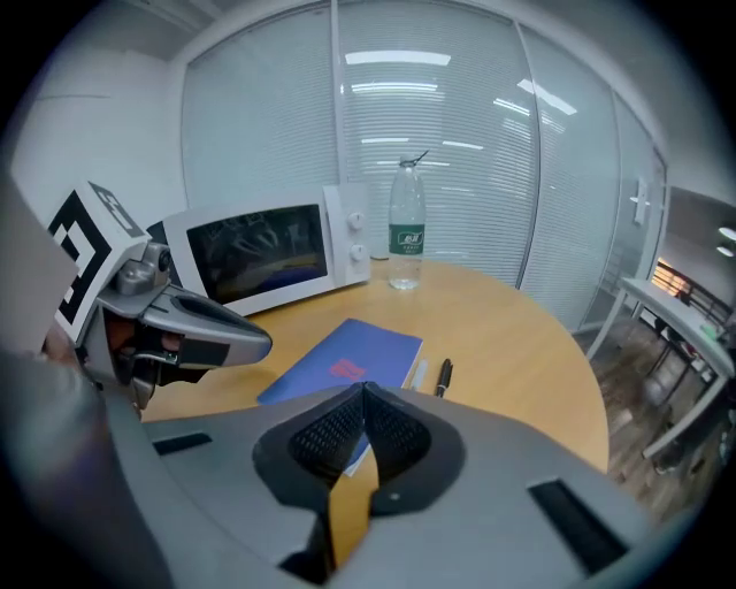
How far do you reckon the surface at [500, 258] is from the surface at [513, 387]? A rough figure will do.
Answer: ~96cm
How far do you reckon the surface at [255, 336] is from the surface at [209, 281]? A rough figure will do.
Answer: ~27cm
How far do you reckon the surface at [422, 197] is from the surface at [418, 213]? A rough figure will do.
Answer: ~4cm
